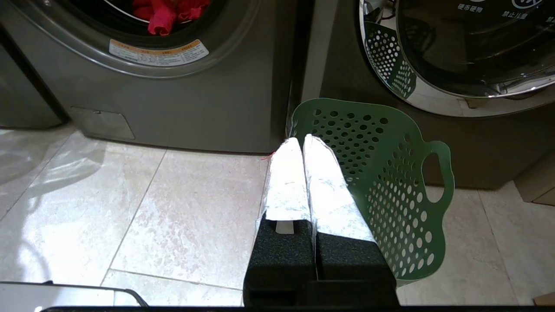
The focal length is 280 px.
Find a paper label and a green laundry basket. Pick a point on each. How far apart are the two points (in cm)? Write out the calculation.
Paper label: pixel (176, 56), depth ≈ 64.5 cm
Green laundry basket: pixel (373, 137), depth ≈ 70.2 cm
Gap in the image plane ≈ 50.5 cm
Depth gap = 70.2 - 64.5 = 5.7 cm
Distance = √(gap in the image plane² + depth gap²) = √(50.5² + 5.7²) = 50.8 cm
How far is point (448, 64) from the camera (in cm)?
56.5
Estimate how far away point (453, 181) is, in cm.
47.4
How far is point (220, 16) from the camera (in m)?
0.57
